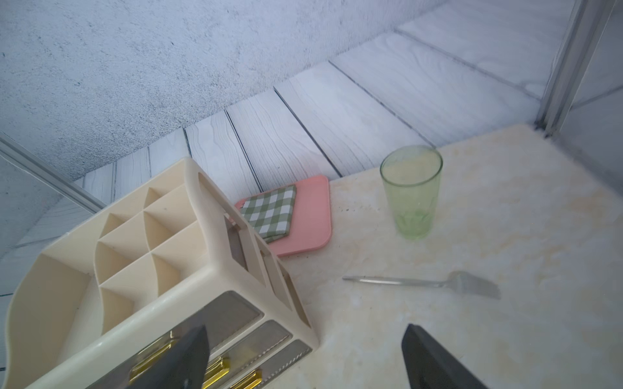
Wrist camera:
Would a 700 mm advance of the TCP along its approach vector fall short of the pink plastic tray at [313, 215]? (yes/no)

No

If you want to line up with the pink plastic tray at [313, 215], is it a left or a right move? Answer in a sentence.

With respect to the fingers, the pink plastic tray at [313, 215] is located on the right.

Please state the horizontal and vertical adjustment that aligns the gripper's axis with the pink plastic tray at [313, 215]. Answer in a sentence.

The in-plane displacement from the gripper axis to the pink plastic tray at [313, 215] amounts to 11 mm right and 156 mm down.

